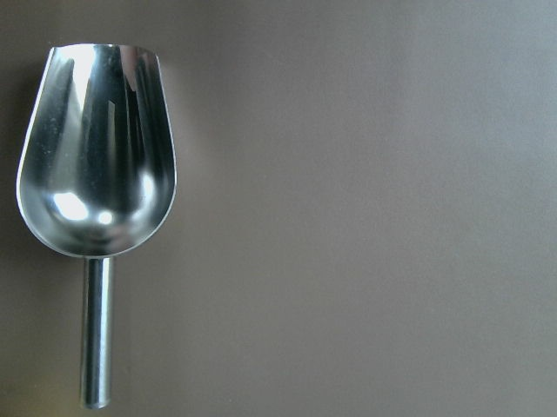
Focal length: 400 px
Question: Range to the metal scoop at (x=95, y=173)?
Answer: 11 inches.

Question: Check: pixel (x=303, y=354) nearer than 20 inches to camera? Answer yes or no.
Answer: yes

Question: Give me the depth of pixel (x=287, y=76).
Answer: It's 12 inches away.

Question: For this image, is the camera closer to pixel (x=69, y=224) or not, when compared with pixel (x=178, y=361)? Answer yes or no.
Answer: yes

